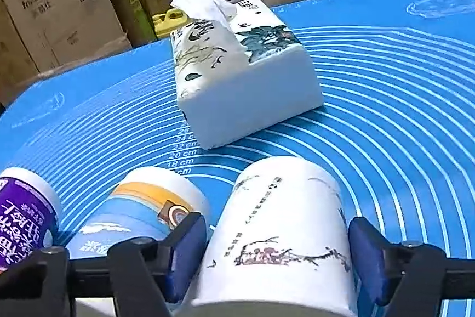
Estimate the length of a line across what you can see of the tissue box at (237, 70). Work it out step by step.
True size ≈ 8.3 cm
Endpoints: (177, 95), (301, 44)
Size in the image = √((301 − 177)² + (95 − 44)²) = 134 px
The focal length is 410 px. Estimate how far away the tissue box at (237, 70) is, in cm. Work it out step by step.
Depth = focal length × true size ÷ size in the image = 410 × 8.3 ÷ 134 = 25.4 cm
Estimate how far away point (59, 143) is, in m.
0.353
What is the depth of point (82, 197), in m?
0.274
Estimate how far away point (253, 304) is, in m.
0.093
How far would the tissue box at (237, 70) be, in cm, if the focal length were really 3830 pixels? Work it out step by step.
Depth = focal length × true size ÷ size in the image = 3830 × 8.3 ÷ 134 = 237.2 cm
